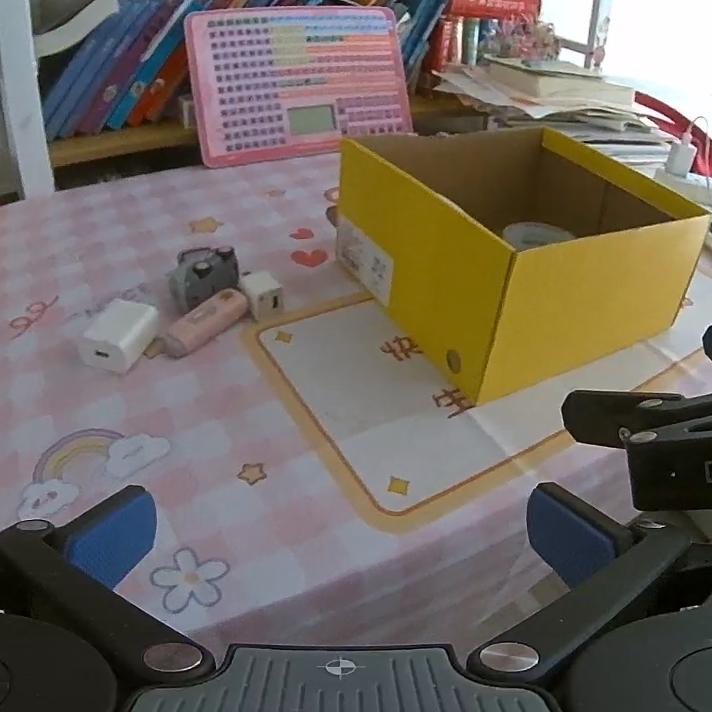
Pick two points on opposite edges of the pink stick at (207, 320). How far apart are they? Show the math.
Physical size ≈ 7.9 cm
Edges: (161, 351), (246, 296)
Size in the image = √((246 - 161)² + (351 - 296)²) = 101 px
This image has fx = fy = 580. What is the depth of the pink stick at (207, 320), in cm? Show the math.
Depth = focal length × physical size / size in the image = 580 × 7.9 / 101 = 45.4 cm
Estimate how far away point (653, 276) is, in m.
0.41
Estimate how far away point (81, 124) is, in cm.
70.0
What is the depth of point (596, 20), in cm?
86.5
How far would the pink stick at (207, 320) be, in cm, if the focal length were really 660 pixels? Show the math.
Depth = focal length × physical size / size in the image = 660 × 7.9 / 101 = 51.6 cm
